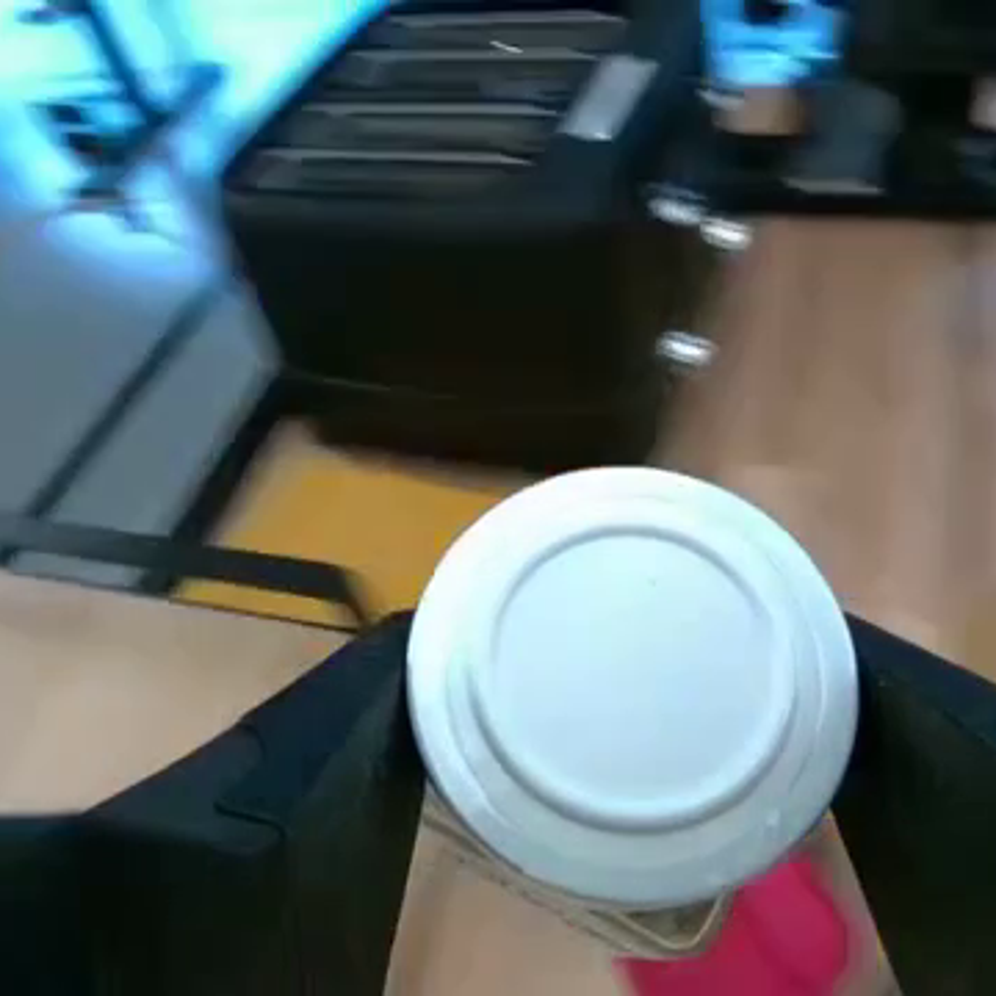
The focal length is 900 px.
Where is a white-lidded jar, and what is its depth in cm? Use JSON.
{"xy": [629, 654], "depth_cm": 9.1}
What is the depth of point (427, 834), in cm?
37.2
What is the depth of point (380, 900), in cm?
8.2
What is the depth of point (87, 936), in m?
0.04
